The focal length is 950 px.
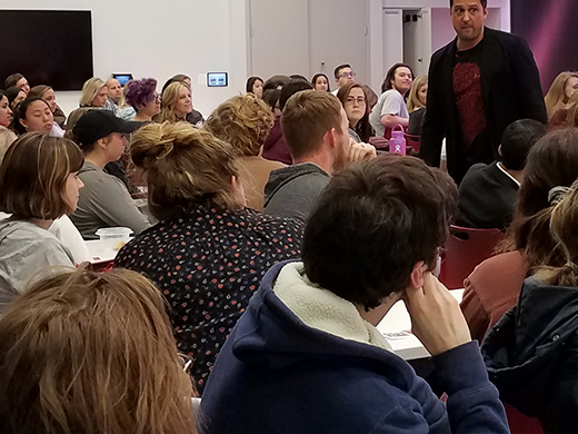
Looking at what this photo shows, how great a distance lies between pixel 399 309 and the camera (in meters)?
3.10

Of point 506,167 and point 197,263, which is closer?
point 197,263

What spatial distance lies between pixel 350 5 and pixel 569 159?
11.1 metres

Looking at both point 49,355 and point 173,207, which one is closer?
point 49,355

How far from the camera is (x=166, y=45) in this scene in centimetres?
1268

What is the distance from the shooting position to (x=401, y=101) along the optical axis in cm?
965

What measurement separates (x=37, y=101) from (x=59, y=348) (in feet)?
18.5

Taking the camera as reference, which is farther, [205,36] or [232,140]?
[205,36]

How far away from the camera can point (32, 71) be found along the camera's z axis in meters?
12.0

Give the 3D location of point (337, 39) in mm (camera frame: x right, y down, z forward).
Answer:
(687, -2521, 13481)

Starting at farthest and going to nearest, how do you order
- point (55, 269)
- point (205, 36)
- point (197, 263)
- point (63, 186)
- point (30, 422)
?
1. point (205, 36)
2. point (63, 186)
3. point (197, 263)
4. point (55, 269)
5. point (30, 422)

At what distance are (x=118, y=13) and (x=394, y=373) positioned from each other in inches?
451

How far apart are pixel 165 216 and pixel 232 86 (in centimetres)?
1055

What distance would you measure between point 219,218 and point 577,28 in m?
11.4

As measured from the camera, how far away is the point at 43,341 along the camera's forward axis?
125cm

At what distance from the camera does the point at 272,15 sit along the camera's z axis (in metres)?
13.0

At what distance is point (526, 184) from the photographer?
9.17 ft

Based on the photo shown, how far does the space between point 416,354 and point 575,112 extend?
8.68 feet

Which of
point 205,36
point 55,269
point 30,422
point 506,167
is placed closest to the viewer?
point 30,422

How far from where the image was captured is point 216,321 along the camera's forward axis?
8.08 feet

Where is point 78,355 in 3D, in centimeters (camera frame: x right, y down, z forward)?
(-27, 18, 125)

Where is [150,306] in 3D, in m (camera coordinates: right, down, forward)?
(-0.19, 0.12, 1.35)

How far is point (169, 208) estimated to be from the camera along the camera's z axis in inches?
105
